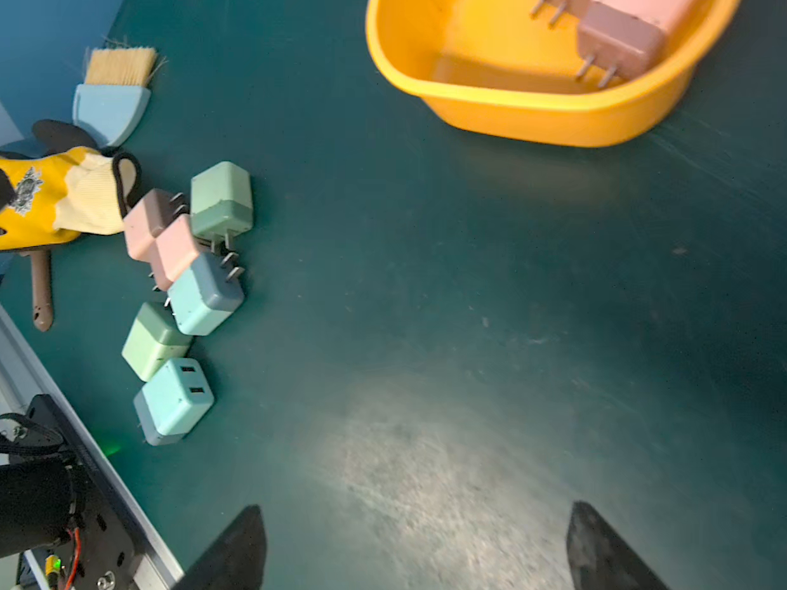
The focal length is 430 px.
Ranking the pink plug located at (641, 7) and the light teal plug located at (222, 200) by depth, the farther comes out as the light teal plug.
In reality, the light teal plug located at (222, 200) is 0.047m wide.
